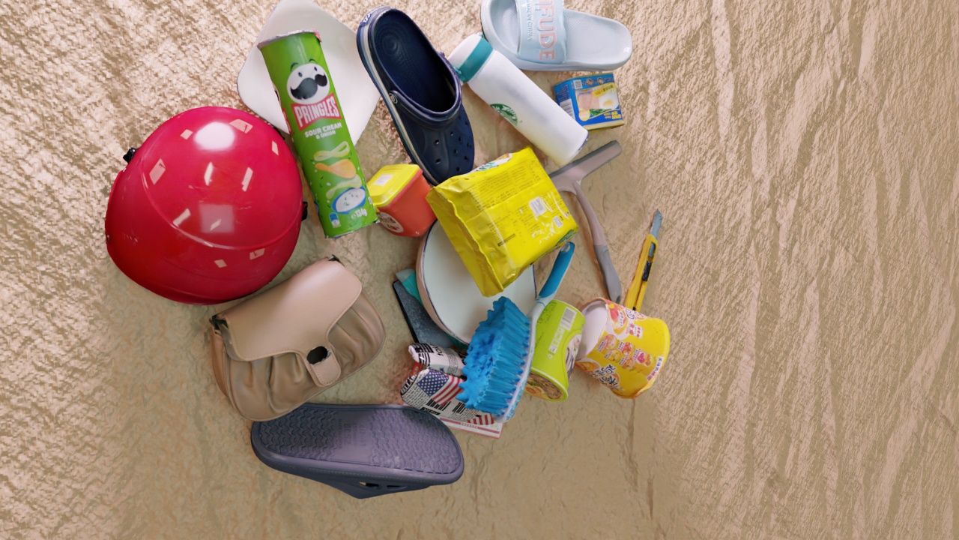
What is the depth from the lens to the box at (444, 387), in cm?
92.5
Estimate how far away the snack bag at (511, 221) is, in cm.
92.4
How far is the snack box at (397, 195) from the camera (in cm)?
89.4
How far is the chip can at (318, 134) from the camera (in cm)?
81.2
